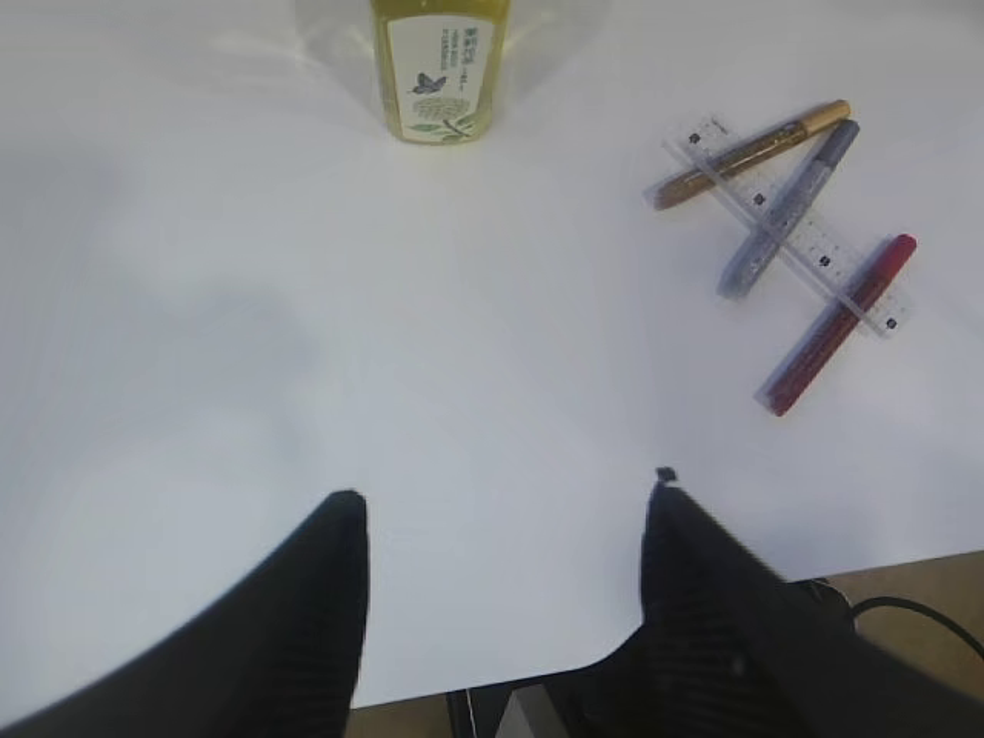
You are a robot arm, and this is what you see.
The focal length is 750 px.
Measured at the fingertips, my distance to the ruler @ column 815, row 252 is 0.38 m.
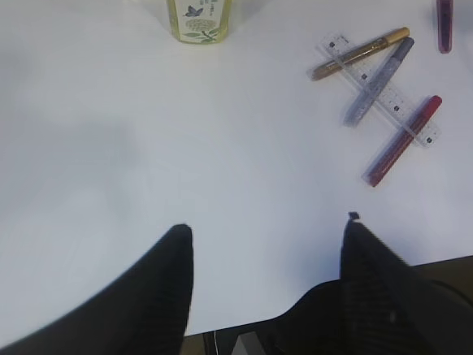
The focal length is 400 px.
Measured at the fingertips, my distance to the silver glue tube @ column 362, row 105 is 0.35 m.
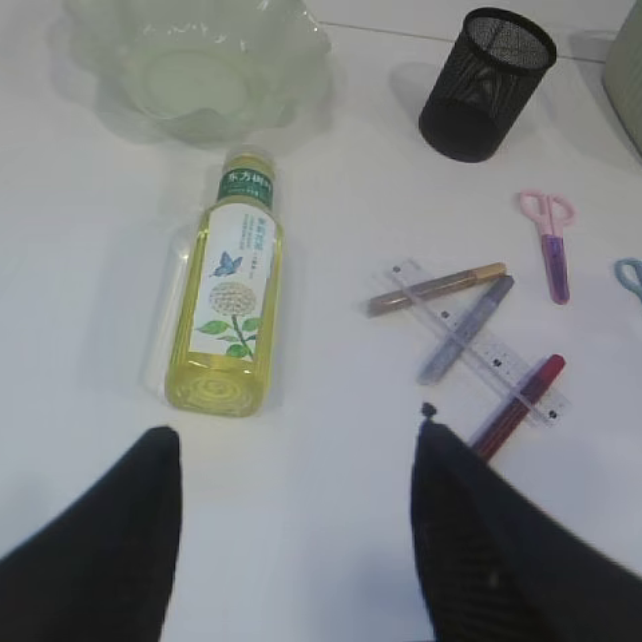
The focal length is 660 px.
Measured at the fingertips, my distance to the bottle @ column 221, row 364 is 0.25 m.
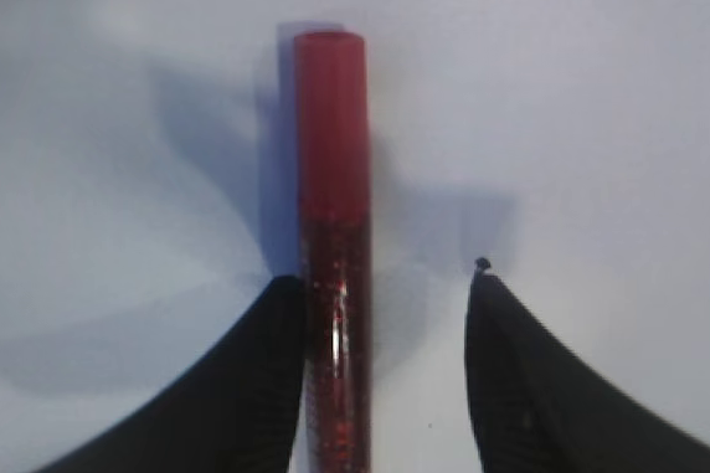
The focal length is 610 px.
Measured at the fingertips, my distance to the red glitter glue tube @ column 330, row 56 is 0.05 m.
